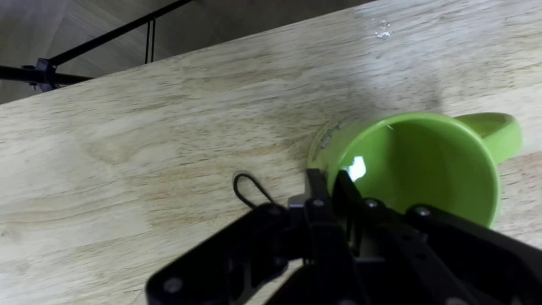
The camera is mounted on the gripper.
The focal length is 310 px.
**Camera-to-mug at 419,161 range, in centimetres? Tell me briefly. Answer 'unknown' if you can't see it.**
Somewhere near 21.5 cm.

**What's the distance between the surface at 451,75 and the tape measure at 356,57, in centimetres? Tell me briefly. Answer 'unknown' if you can't see it.**
unknown

**what is distance between the surface at 215,66 and the surface at 302,94
I need it in centimetres. Tell me briefly.**
Somewhere around 7.3 cm.

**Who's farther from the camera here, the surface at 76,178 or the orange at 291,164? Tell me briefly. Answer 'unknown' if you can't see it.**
unknown

